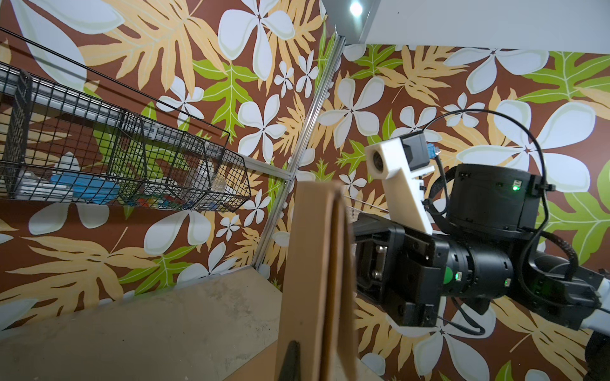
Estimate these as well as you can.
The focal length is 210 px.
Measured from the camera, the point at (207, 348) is 456 mm away.
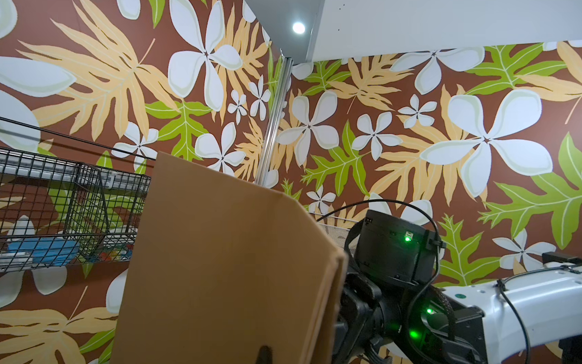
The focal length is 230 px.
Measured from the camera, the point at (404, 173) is 681 mm away.
